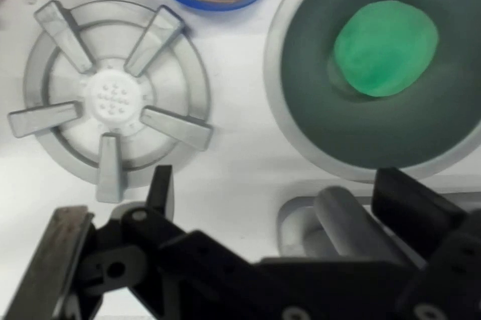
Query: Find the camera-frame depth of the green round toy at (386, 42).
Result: about 263mm
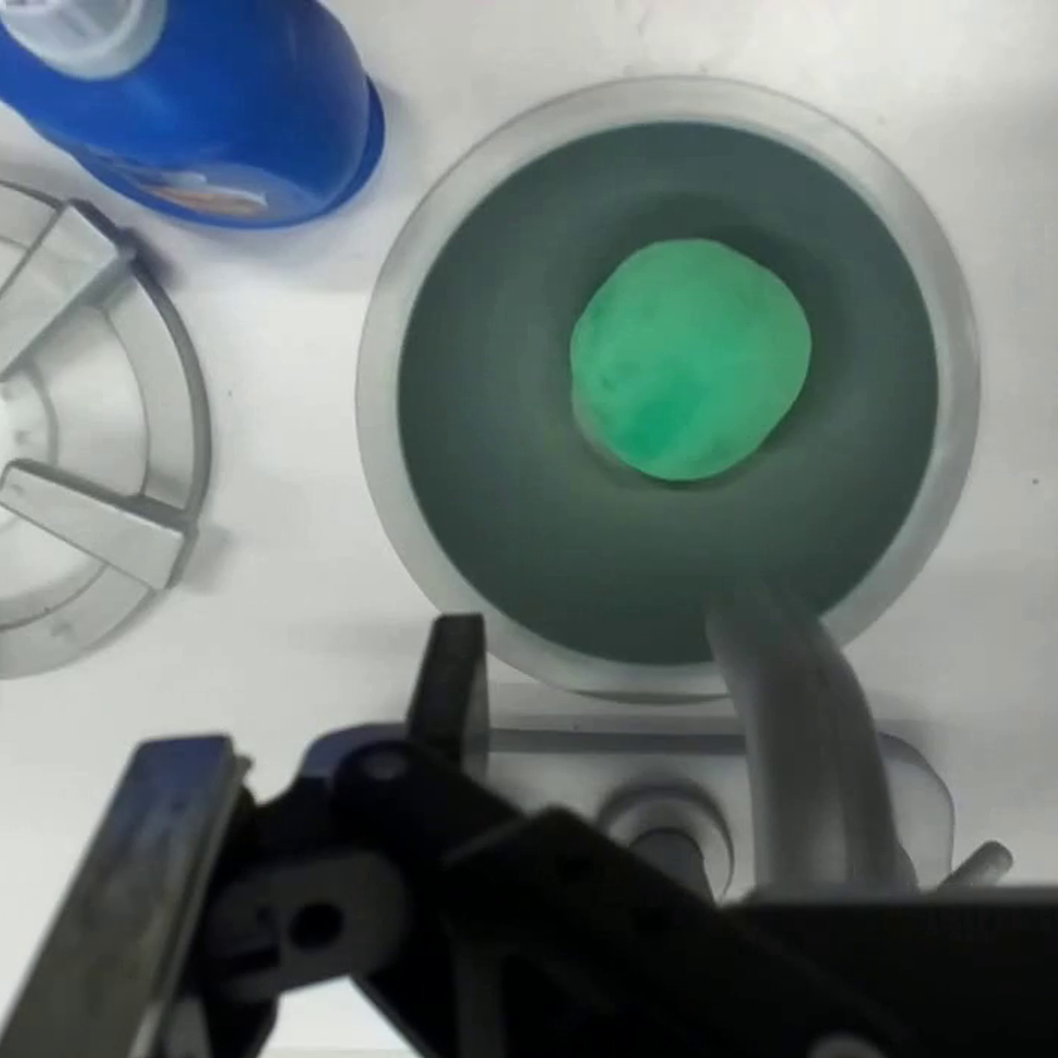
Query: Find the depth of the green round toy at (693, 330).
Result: about 306mm
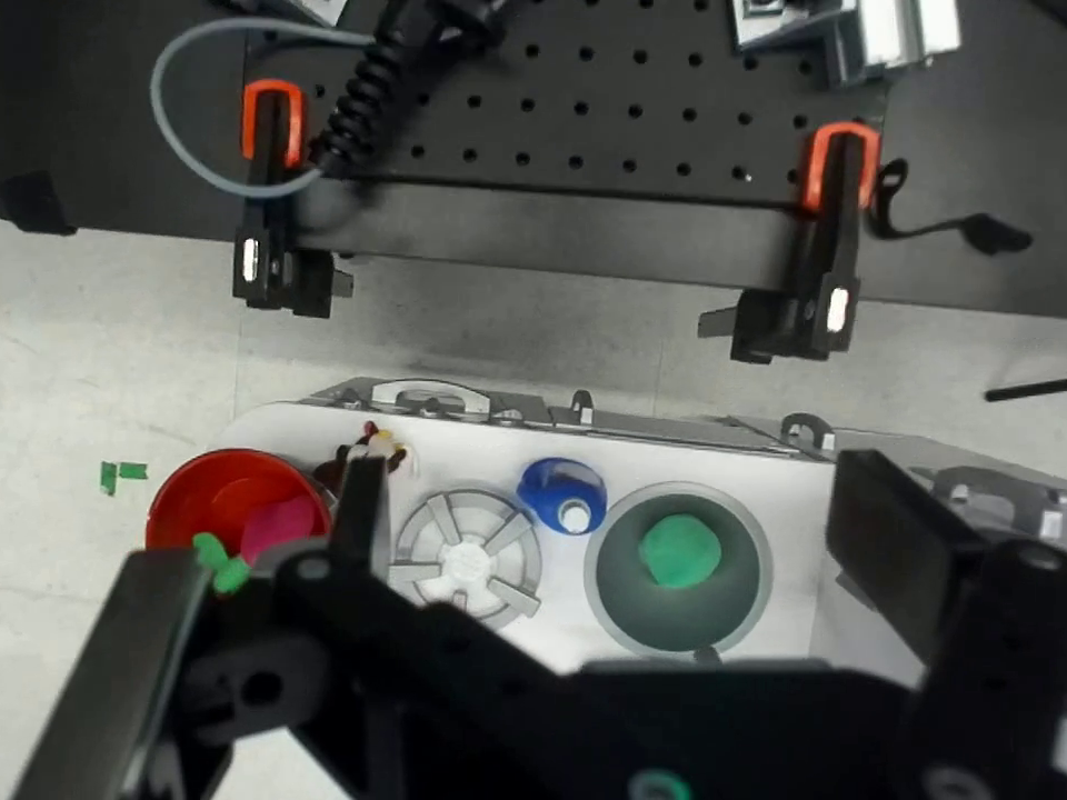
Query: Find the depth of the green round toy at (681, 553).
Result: about 745mm
